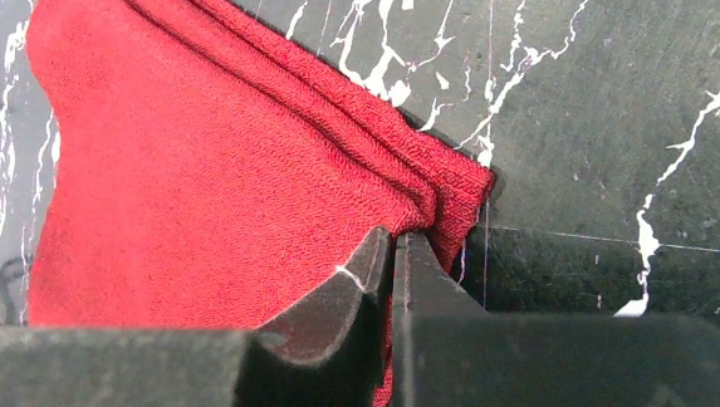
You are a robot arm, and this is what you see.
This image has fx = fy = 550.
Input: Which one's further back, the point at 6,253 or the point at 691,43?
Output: point at 6,253
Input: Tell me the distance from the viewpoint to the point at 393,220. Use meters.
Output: 0.148
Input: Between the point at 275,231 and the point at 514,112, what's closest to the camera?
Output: point at 514,112
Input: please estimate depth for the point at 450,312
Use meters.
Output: 0.086
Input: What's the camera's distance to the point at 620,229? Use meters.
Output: 0.114
